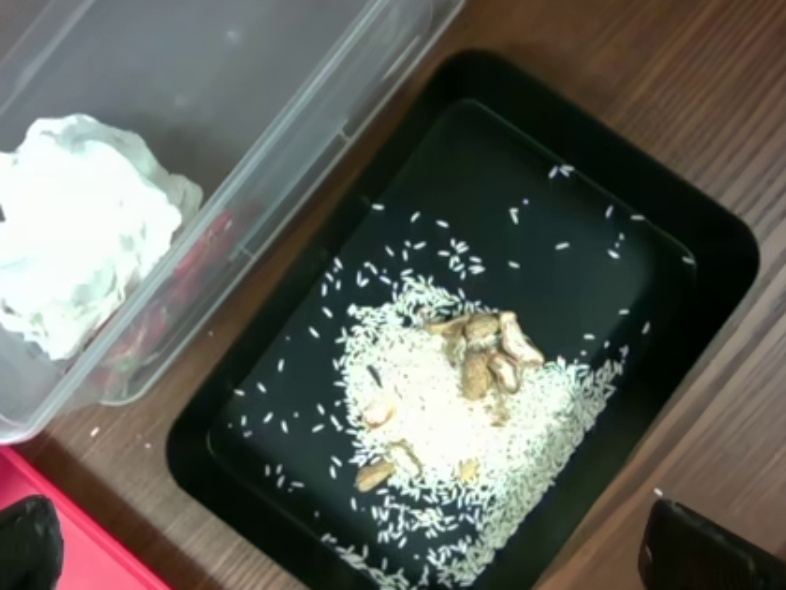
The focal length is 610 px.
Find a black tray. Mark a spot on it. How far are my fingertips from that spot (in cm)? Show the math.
Where the fingertips would meet: at (348, 529), depth ≈ 9.5 cm
Black tray: at (644, 289), depth ≈ 32.7 cm
Ahead = object depth − fingertip depth = 32.7 − 9.5 = 23.2 cm
Right of the fingertips ≈ 16.0 cm
Down from the fingertips ≈ -4.4 cm
Total distance = √(ahead² + right² + down²) = √(23.2² + 16.0² + (-4.4)²) = 28.5 cm
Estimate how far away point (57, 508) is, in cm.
33.5
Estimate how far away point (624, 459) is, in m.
0.301
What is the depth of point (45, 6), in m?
0.351
